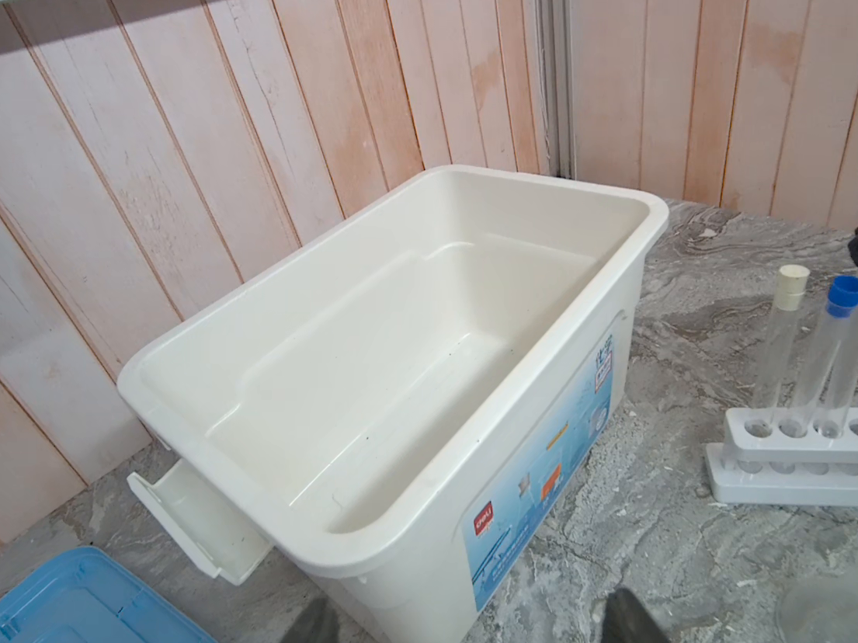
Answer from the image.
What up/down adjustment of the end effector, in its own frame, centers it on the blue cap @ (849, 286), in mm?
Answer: 25 mm down.
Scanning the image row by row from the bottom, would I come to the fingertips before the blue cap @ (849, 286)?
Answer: Yes.
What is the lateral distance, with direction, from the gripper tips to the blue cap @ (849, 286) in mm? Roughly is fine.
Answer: 214 mm right.
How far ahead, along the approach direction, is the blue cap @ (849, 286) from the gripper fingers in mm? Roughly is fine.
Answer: About 202 mm.
